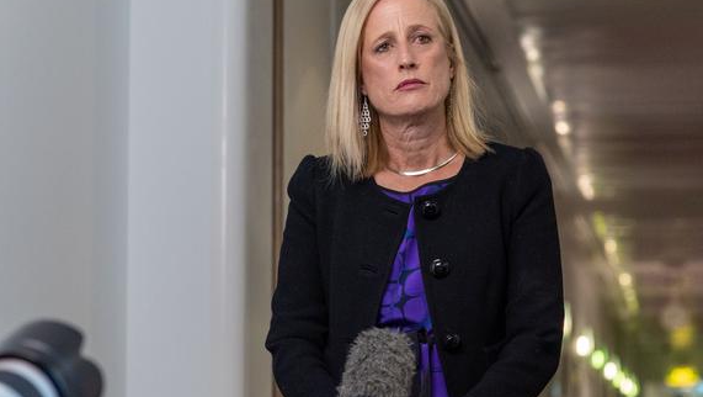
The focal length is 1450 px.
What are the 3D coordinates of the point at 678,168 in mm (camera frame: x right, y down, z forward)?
(2964, -273, 13110)

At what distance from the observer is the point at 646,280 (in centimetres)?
2281

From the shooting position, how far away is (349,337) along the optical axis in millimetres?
2040

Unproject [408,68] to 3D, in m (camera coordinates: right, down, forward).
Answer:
(0.08, -0.19, 2.13)

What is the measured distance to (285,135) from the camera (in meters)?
4.02

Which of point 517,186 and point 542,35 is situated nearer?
point 517,186

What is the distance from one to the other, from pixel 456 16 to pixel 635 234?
36.8 feet

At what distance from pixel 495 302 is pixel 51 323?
1.31 metres

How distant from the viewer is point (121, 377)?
3.63 m

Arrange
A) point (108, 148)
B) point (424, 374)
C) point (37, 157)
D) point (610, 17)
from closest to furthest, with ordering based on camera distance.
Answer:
point (424, 374), point (37, 157), point (108, 148), point (610, 17)

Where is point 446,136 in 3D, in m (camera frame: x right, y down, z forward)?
(0.14, -0.09, 2.18)

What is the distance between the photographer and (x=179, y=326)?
11.9 ft

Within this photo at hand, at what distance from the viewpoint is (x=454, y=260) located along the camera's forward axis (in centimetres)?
204

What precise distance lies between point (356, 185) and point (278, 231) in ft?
6.09

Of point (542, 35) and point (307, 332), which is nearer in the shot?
point (307, 332)

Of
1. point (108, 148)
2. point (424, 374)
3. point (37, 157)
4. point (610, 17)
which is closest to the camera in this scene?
point (424, 374)

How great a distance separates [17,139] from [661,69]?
271 inches

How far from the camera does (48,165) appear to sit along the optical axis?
3.09 meters

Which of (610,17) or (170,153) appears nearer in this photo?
(170,153)

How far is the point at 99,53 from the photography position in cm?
350

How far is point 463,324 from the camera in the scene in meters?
1.99

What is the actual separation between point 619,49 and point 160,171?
548 cm

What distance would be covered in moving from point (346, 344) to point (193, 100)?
175 centimetres
